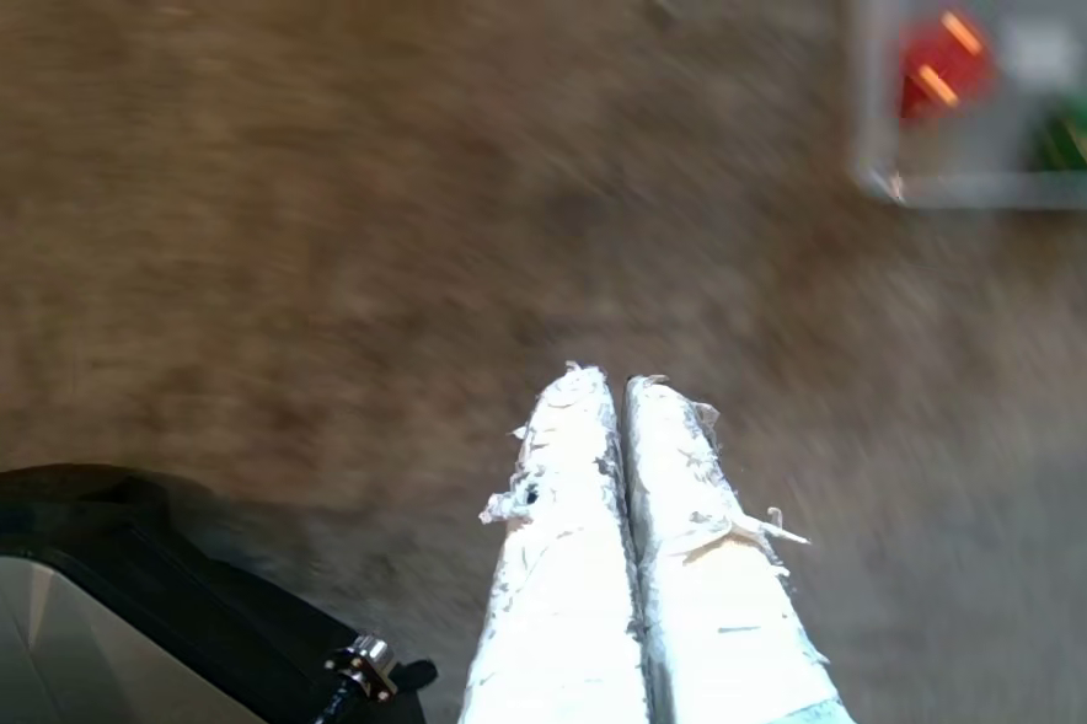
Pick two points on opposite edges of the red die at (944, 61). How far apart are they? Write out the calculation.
True size ≈ 5.3 cm
Endpoints: (900, 83), (986, 41)
Size in pixels = √((986 - 900)² + (83 - 41)²) = 96 px
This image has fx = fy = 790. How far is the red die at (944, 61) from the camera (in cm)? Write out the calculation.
Distance = focal length · true size / size in pixels = 790 · 5.3 / 96 = 43.6 cm
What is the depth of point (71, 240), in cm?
54.3
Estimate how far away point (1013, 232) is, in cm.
52.6
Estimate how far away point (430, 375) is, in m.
0.556
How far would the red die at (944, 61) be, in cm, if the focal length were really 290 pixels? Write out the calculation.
Distance = focal length · true size / size in pixels = 290 · 5.3 / 96 = 16.0 cm
